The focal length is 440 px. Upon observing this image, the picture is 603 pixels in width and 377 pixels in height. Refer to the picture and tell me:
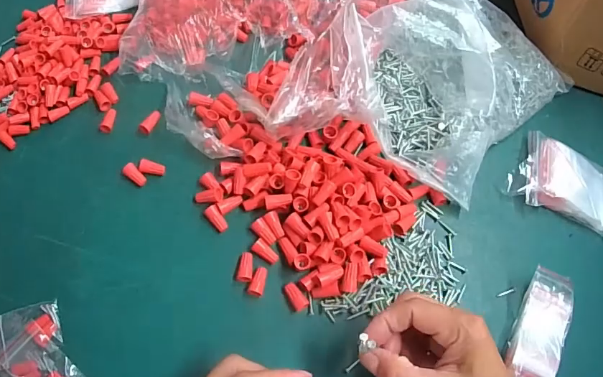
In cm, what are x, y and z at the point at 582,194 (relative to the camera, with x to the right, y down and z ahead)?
(28.3, 0.2, 38.0)

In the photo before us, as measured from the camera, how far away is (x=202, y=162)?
37.7 centimetres

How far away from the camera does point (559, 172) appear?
0.383 meters

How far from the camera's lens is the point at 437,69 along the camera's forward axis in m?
0.441

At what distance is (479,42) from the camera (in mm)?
373

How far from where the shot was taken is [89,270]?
337 millimetres

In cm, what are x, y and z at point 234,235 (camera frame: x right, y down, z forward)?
(-5.4, 3.8, 35.5)

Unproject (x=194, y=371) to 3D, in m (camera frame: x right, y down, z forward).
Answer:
(-0.082, 0.140, 0.312)

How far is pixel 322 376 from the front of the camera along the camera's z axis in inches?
12.59

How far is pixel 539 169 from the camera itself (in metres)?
0.387

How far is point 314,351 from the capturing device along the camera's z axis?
326 mm

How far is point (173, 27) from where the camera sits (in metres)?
0.411
